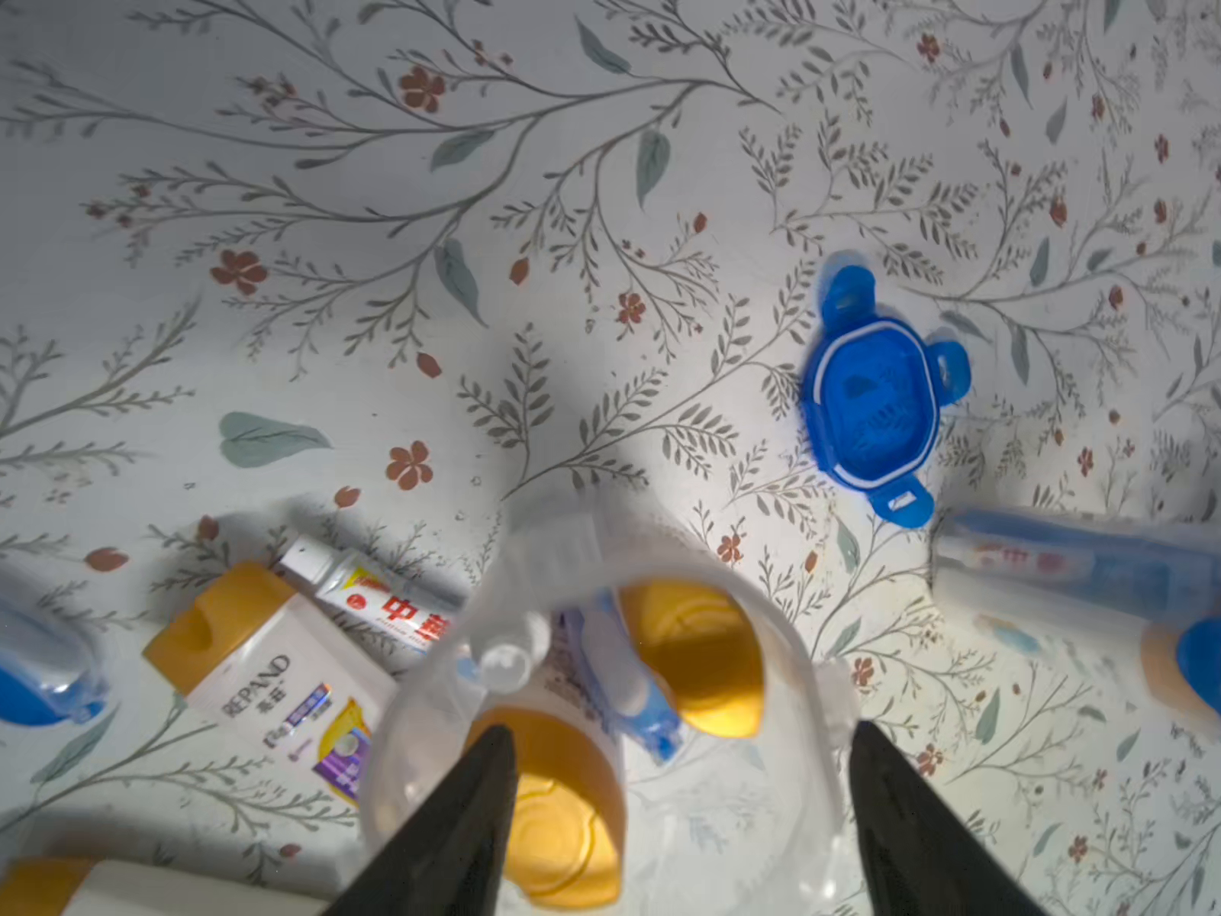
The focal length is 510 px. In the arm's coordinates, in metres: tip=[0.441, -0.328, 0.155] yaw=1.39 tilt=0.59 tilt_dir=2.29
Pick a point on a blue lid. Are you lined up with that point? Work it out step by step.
Blue lid: pixel (877, 376)
Going straight down, the gripper lands at: (553, 581)
Gap right in the picture ~ 0.169 m
Gap up in the picture ~ 0.088 m
Picture right, in the arm's axes = (cos(yaw), sin(yaw)) = (cos(1.39), sin(1.39)) = (0.180, 0.984)
Picture up, in the arm's axes = (-sin(yaw), cos(yaw)) = (-0.984, 0.180)
Move = gap right * picture right + gap up * picture up = 0.169 * (0.180, 0.984) + 0.088 * (-0.984, 0.180) = (-0.056, 0.182) m
New position = tip + move = (0.441, -0.328) + (-0.056, 0.182) = (0.385, -0.146) m
Length of the move = sqrt((-0.056)**2 + 0.182**2) = 0.190 m
Lined up (within 0.02 m)? 0.190 >= 0.02, so no
